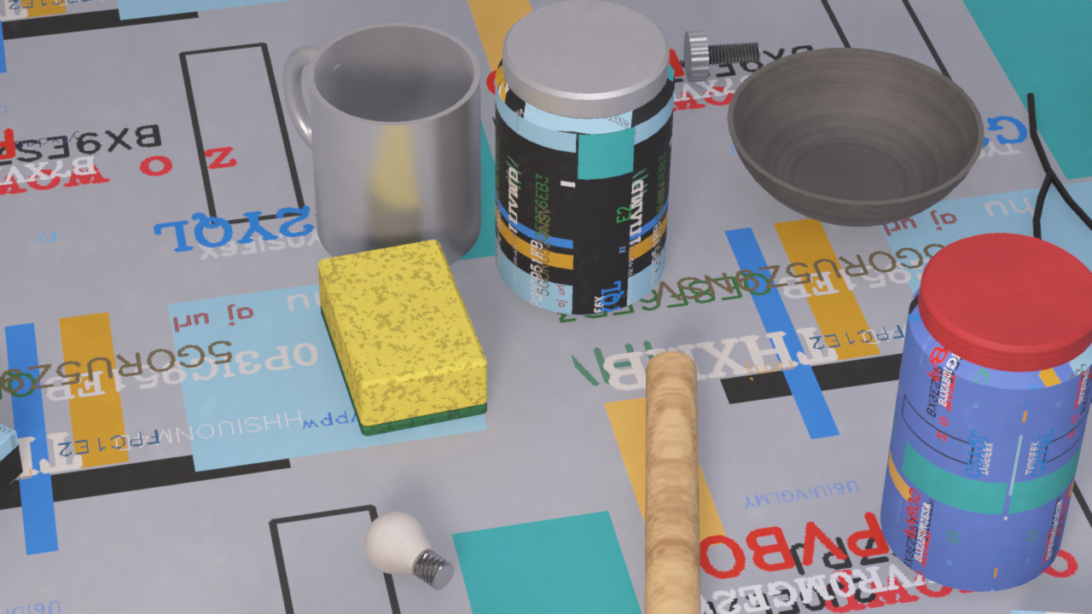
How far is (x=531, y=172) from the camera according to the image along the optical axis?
4.160 ft

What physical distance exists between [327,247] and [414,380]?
14.4cm

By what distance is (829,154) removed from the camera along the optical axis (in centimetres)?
142.1

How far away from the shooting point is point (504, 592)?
46.66 inches

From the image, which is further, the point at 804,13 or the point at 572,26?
the point at 804,13

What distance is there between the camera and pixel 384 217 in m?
1.320

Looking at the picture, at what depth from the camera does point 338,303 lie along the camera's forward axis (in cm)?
127.8

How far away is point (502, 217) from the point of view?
4.299 feet

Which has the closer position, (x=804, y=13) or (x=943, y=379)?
(x=943, y=379)

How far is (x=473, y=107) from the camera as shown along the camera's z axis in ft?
4.290

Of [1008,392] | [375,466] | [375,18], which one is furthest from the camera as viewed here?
[375,18]

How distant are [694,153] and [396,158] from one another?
204 mm

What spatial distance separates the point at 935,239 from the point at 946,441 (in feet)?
0.870

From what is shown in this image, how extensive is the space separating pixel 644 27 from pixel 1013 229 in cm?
24.7

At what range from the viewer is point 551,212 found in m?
1.277

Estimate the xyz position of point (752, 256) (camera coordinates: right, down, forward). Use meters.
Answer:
(0.108, -0.027, 1.363)

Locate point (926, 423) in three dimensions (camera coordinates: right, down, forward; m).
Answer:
(0.165, 0.051, 1.133)
